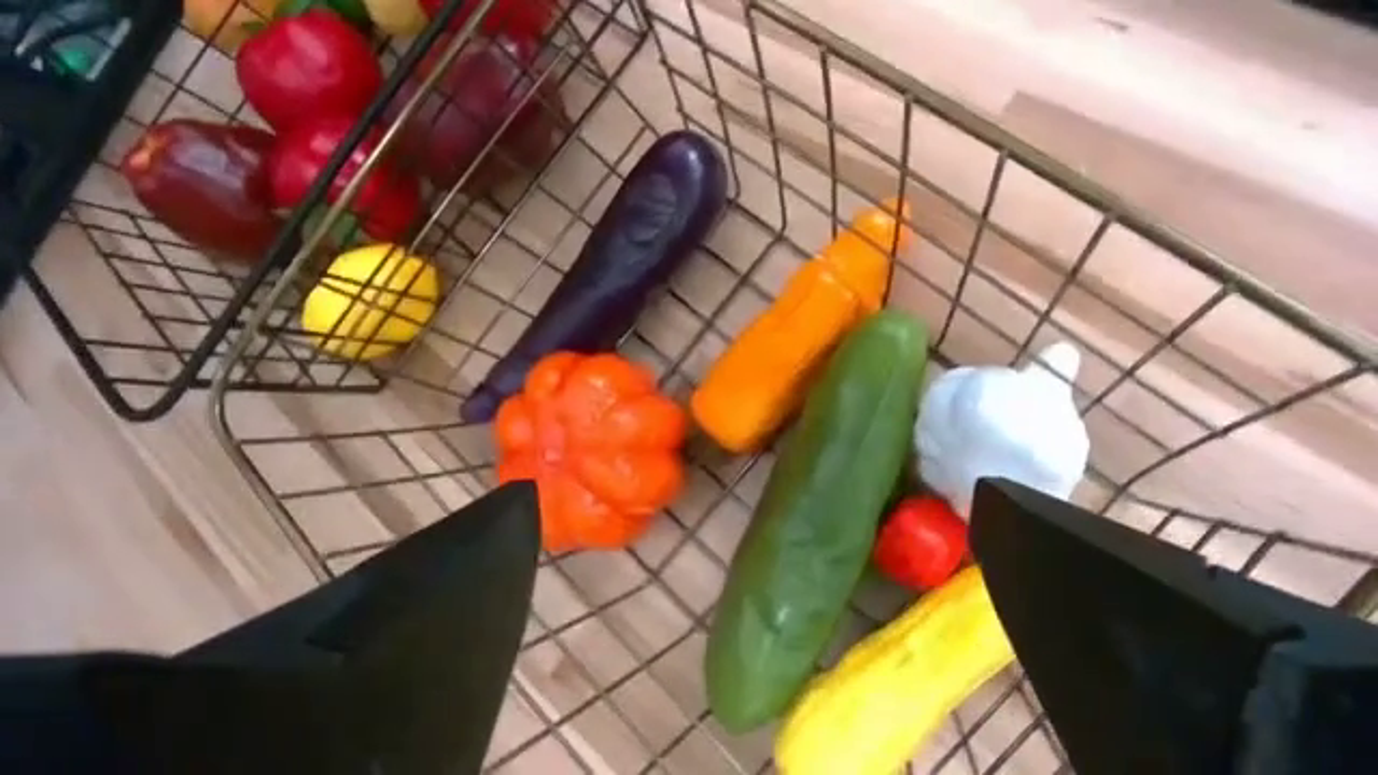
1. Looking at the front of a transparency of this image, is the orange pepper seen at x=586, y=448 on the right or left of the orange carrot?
left
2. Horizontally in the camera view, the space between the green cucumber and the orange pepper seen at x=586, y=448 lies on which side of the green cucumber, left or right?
left
